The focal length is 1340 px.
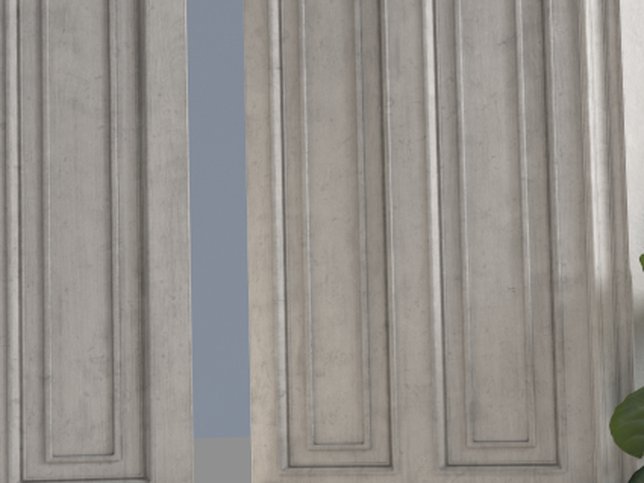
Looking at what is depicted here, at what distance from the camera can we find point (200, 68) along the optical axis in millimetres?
43894

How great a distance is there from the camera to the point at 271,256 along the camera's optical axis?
4009mm

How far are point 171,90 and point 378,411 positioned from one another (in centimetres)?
107

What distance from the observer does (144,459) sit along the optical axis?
142 inches

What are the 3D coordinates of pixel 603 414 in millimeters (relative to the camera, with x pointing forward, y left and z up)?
(3534, -754, -462)

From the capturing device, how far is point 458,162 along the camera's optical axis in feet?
12.5

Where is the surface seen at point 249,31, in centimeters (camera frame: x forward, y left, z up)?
(411, 21, 63)

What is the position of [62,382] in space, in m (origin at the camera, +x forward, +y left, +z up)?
(3.64, 0.69, -0.38)

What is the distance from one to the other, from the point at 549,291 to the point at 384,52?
85 cm

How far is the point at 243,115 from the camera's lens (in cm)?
4434

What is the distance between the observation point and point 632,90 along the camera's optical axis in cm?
364

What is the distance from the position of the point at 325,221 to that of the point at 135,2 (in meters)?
0.81

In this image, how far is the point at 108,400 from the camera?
363cm

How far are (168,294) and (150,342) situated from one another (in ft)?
0.45

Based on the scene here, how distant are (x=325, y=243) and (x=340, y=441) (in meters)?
0.58

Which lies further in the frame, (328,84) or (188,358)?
(328,84)

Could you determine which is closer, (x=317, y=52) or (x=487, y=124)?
(x=487, y=124)

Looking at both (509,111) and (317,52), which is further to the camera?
(317,52)

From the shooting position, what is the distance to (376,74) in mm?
3944

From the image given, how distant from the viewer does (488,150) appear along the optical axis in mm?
3776

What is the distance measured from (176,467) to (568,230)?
1.23 meters
